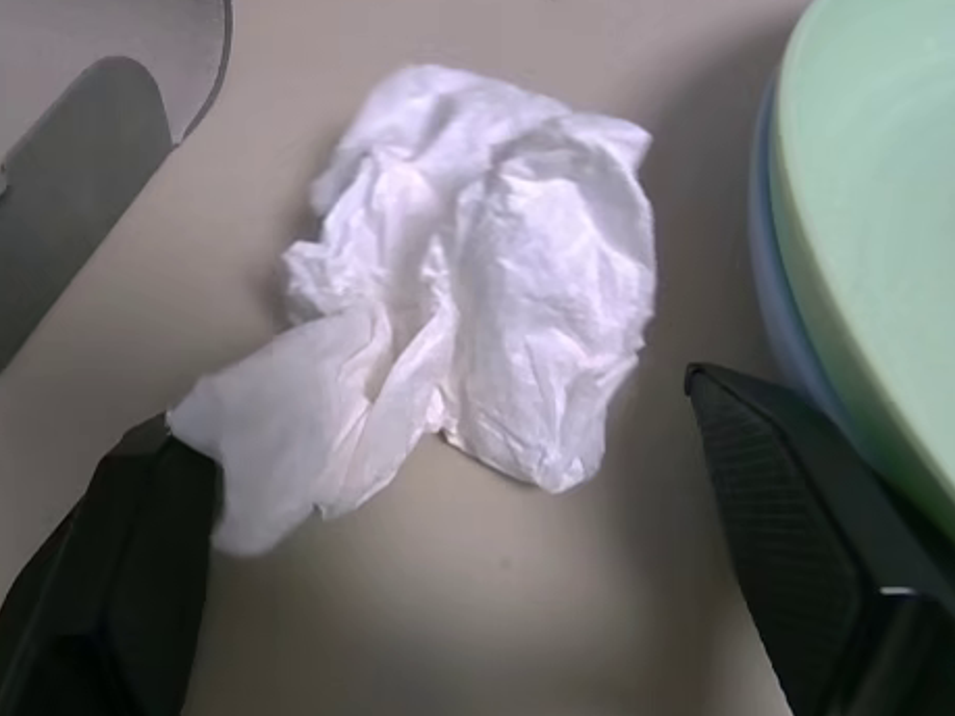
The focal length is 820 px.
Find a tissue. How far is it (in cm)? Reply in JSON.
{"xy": [473, 290], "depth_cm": 12.7}
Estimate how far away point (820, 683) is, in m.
0.084
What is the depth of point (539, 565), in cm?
11.5
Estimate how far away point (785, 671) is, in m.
0.092
